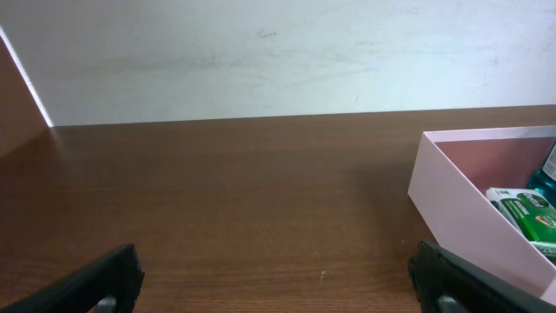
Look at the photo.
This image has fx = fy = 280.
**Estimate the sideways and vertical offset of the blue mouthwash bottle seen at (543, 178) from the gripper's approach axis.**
right: 32.0 cm, down: 10.0 cm

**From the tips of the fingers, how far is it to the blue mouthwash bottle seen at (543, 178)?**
about 40.2 cm

